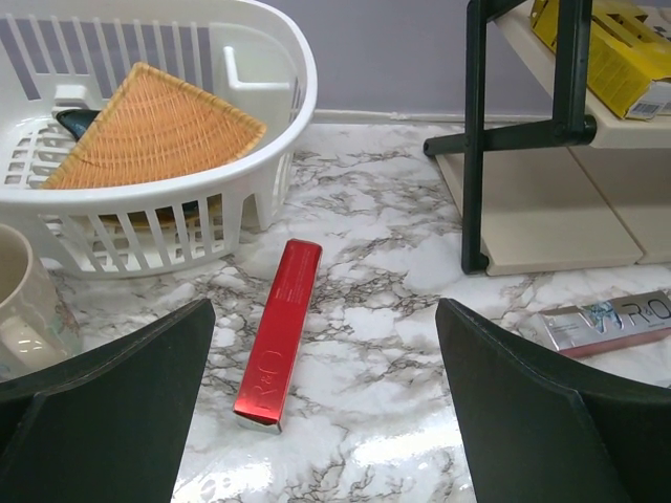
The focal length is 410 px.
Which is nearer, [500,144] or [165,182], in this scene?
[165,182]

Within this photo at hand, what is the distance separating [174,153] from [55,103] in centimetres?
20.4

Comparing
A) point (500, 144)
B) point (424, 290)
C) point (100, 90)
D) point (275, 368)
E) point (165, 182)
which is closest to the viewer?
point (165, 182)

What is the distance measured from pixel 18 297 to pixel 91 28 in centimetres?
37.8

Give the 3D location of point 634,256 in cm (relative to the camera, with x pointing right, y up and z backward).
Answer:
(40.0, 0.0, -54.8)

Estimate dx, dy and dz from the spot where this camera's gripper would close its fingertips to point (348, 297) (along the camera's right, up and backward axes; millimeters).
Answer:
(18, -28, -323)

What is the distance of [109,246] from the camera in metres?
0.370

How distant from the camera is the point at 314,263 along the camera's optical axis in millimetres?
433

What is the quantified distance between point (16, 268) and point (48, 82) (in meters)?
0.324

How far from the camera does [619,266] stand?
56.4cm

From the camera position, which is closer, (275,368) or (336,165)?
(275,368)

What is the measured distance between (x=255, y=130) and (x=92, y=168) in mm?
185

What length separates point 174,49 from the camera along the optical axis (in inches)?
20.87

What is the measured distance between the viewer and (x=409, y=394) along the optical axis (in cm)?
41.8

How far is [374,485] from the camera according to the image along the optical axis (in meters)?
0.365

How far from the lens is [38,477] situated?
6.6 cm

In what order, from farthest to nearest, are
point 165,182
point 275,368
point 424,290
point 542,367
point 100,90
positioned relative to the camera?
point 100,90, point 424,290, point 275,368, point 165,182, point 542,367

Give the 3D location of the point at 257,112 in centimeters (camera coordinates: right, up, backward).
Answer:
(-10.3, 18.4, -52.2)

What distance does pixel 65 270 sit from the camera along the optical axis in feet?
1.435

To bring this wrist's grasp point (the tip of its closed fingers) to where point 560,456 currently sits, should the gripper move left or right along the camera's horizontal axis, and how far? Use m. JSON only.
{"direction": "right", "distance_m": 0.043}

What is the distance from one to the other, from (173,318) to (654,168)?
0.810 meters

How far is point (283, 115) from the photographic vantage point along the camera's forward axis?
532 millimetres

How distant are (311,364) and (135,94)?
388 mm

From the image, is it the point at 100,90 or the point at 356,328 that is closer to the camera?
the point at 356,328

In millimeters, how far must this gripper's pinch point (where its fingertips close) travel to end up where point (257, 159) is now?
230

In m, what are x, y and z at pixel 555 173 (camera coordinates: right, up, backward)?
(0.330, 0.127, -0.621)

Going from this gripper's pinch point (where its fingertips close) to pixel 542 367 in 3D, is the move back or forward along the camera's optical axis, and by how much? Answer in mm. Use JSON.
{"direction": "back", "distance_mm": 66}
